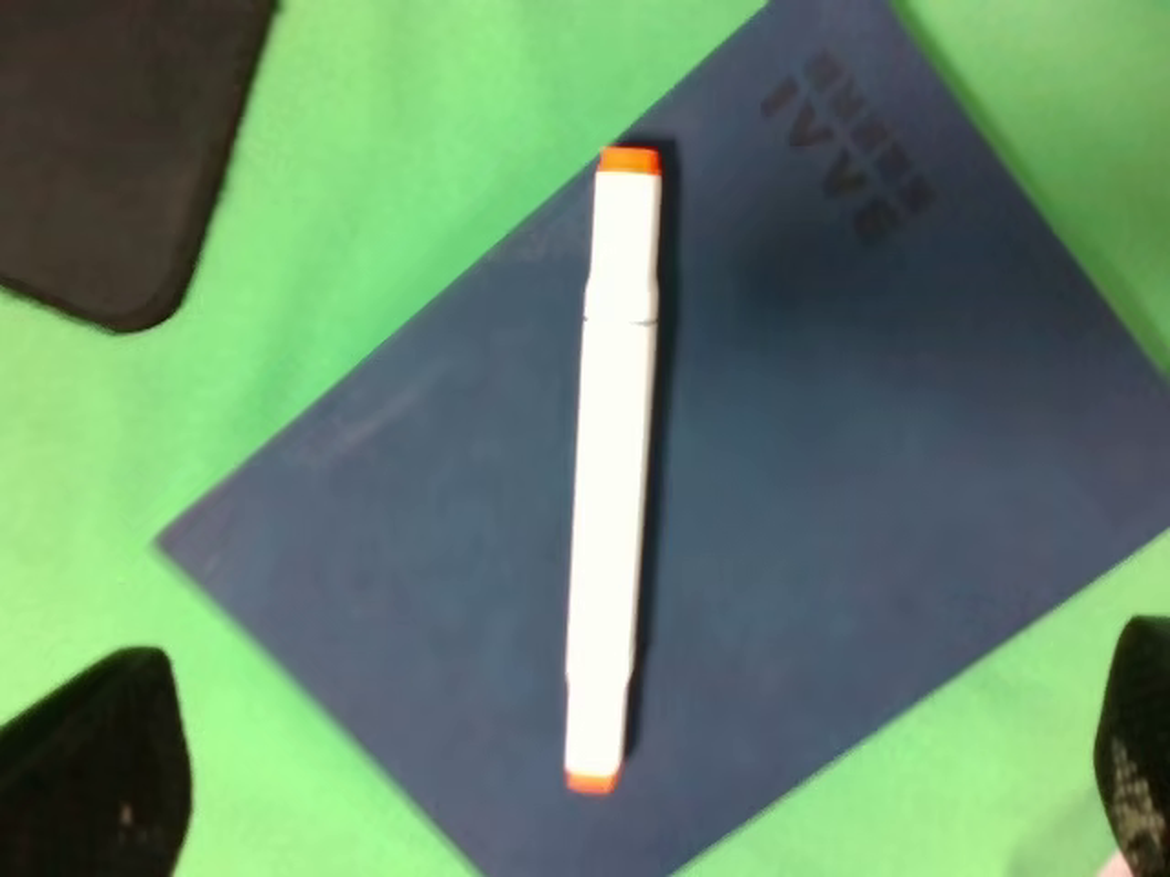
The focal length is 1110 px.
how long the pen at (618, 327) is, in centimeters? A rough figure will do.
Probably 16 cm.
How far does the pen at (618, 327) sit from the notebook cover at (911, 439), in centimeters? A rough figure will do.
It's about 8 cm.
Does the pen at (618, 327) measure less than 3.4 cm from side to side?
Yes.
